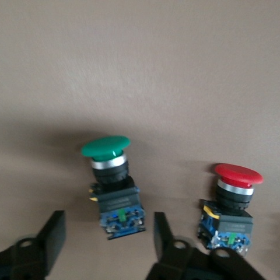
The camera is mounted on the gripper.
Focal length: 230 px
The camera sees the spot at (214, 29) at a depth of 20.0 cm.
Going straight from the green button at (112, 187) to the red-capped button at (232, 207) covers 10.8 cm.
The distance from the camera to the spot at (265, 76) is 21.5 cm.
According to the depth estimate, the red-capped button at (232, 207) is 20.2 cm from the camera.
